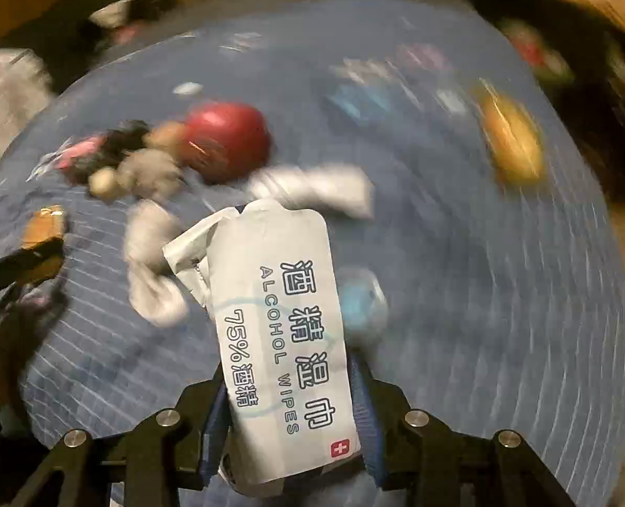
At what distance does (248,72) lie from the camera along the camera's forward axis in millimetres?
498

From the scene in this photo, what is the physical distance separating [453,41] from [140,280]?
2.040 feet

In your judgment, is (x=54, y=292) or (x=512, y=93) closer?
(x=54, y=292)

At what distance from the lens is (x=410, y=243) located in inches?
8.70

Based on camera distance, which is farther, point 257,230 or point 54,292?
point 54,292

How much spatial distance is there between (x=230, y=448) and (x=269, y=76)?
1.680ft

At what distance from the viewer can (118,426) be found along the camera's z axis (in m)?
0.184

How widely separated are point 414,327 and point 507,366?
66 mm

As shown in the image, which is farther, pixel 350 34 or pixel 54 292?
pixel 350 34

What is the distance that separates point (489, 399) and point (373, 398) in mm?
112

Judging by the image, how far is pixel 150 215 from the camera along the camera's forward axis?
9.61 inches

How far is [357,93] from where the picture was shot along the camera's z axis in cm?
36.7

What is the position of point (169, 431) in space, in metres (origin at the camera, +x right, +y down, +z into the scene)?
(-0.036, 0.045, 0.067)

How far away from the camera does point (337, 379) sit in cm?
10.5

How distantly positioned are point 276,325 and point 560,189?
0.967 ft

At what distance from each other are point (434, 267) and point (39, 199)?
24.12 inches

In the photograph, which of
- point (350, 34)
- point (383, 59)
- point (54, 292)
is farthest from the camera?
point (350, 34)

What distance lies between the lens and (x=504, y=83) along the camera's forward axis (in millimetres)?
357

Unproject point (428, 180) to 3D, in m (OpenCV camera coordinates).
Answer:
(0.099, -0.063, 0.256)

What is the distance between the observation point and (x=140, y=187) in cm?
29.5

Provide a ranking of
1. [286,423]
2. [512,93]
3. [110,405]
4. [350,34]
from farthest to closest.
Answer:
1. [350,34]
2. [512,93]
3. [110,405]
4. [286,423]

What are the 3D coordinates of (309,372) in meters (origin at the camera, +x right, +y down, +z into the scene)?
(-0.001, 0.040, 0.103)

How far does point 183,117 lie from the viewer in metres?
0.442
